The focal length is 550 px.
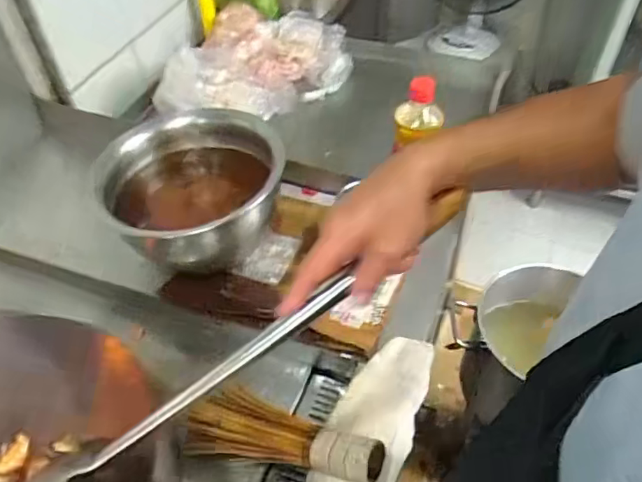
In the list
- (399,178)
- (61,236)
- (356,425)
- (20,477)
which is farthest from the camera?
(61,236)

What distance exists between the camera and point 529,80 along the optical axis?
6.690ft

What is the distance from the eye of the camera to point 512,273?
1.133m

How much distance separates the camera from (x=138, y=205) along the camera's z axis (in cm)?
92.5

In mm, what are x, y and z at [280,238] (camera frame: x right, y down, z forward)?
(-66, -3, 923)

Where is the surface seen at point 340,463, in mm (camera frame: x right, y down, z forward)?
(23, 259, 636)

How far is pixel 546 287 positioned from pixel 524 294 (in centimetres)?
4.7

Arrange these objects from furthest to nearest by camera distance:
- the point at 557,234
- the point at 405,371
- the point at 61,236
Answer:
the point at 557,234 > the point at 61,236 > the point at 405,371

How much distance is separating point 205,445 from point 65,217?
2.031ft

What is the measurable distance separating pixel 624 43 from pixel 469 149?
1.563 metres

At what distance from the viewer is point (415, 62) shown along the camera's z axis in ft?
4.608

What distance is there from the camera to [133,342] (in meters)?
0.953

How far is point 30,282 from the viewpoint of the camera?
0.965m

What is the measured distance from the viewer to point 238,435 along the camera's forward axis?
0.690m

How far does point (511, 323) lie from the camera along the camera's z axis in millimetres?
1215

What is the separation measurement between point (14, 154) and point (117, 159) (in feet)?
0.938

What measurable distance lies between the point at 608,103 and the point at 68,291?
0.861m

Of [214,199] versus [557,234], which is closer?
[214,199]

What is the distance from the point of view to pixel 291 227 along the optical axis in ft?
3.071

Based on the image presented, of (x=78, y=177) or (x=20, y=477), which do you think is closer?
(x=20, y=477)

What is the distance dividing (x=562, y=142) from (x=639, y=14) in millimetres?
1497

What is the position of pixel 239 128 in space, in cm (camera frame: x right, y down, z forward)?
(-13.5, -18.7, 93.1)

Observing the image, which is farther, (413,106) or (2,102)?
(2,102)
